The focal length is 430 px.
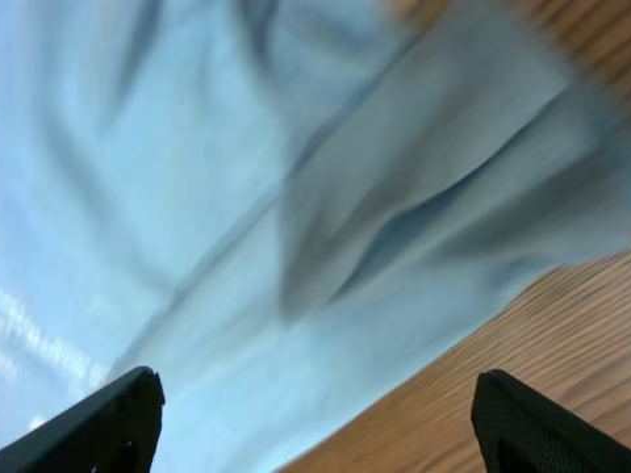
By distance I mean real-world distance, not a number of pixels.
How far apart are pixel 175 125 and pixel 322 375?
0.423 ft

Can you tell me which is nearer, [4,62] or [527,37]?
[527,37]

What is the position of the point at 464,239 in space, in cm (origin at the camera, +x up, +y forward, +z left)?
(-0.1, 15.6, -5.5)

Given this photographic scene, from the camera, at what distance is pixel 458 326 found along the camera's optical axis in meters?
0.174

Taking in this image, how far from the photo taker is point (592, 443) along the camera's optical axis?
60 mm

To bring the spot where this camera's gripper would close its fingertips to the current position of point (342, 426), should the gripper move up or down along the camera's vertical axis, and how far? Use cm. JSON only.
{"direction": "down", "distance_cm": 6.2}

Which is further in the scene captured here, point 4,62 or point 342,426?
point 342,426

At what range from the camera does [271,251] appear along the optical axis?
0.176 meters

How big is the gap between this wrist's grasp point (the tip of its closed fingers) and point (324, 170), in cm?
8.4

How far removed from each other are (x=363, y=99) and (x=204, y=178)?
0.069m

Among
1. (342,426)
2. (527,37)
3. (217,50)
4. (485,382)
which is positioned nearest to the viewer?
(485,382)

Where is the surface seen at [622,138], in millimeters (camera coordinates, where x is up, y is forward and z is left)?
(30, 129, -94)

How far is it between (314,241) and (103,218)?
96 mm

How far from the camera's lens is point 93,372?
0.793 ft

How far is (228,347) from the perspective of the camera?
0.206 meters

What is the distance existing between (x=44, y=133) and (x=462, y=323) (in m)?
0.188

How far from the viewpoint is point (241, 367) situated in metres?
0.211

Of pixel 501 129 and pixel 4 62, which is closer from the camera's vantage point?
pixel 501 129

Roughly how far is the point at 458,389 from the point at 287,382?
80mm

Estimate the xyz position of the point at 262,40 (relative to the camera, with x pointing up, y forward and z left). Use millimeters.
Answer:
(64, 139, 17)

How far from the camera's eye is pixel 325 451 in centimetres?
22.9

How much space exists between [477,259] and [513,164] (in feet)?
0.123

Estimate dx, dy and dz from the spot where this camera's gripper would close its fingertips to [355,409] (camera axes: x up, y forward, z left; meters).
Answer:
(-0.050, 0.114, -0.020)

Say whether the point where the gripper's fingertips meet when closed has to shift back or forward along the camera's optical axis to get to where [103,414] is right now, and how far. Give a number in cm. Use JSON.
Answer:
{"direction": "back", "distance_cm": 2.4}

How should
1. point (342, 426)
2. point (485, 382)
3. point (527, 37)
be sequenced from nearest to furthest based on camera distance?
point (485, 382) → point (527, 37) → point (342, 426)

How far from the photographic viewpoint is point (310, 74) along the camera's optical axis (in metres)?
0.141

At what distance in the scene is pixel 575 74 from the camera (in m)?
0.124
